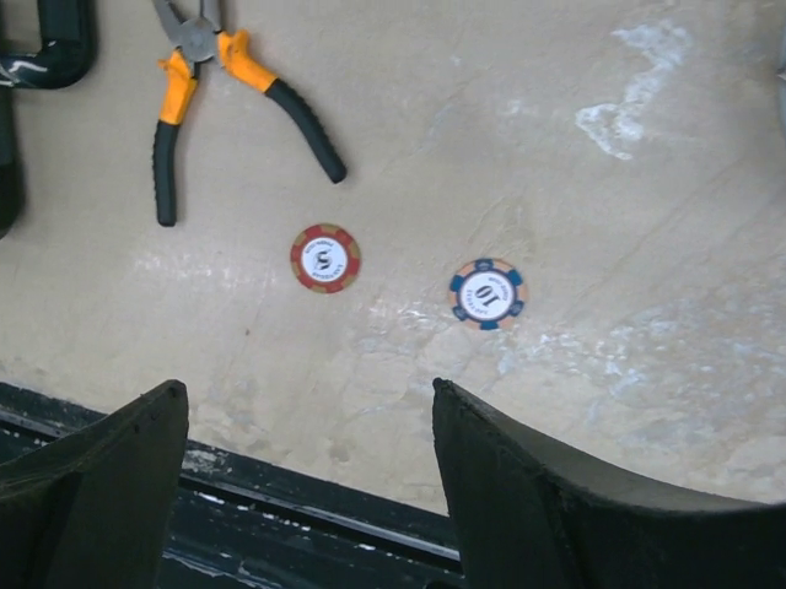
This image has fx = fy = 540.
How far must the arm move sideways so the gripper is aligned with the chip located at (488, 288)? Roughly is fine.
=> Right by 10cm.
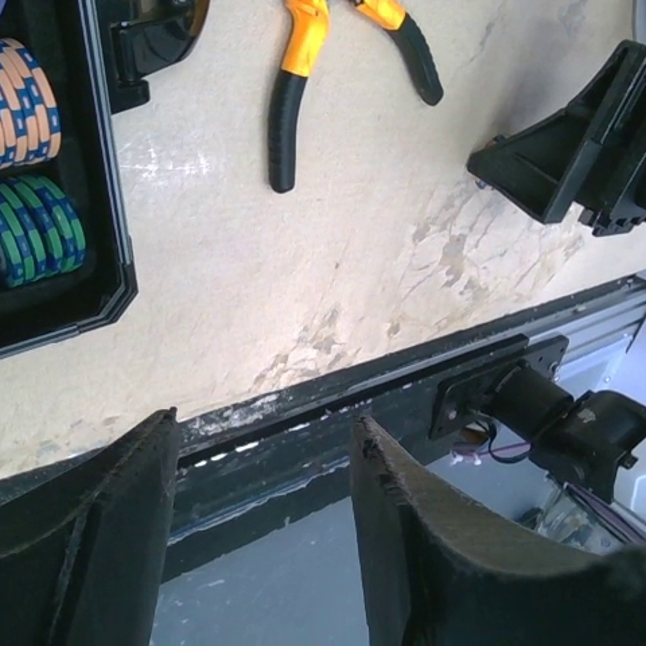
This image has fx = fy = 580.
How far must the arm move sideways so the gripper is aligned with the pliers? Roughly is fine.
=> Right by 7cm.
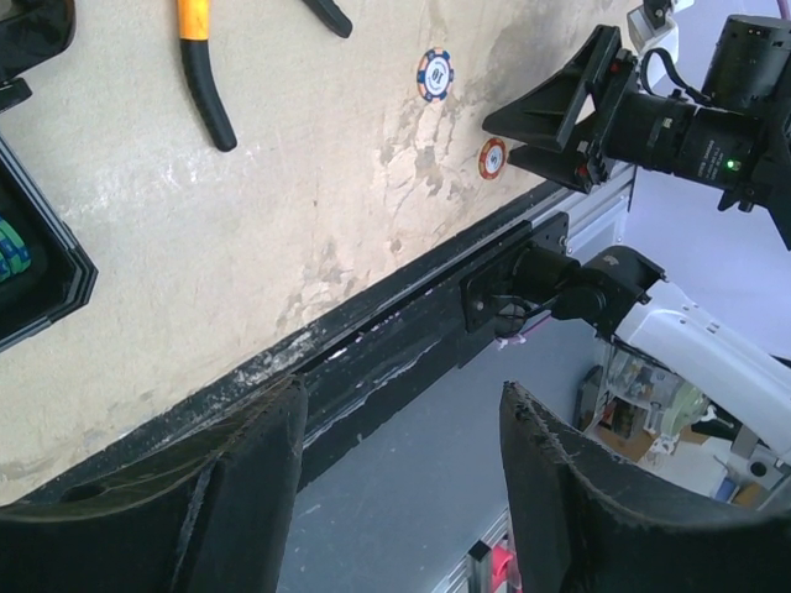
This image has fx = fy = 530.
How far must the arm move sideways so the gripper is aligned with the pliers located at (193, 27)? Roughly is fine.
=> Left by 11cm.
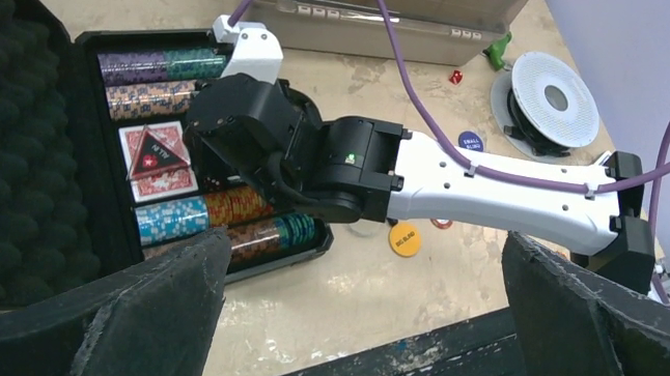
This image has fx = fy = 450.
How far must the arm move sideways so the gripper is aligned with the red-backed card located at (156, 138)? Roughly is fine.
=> Left by 26cm.
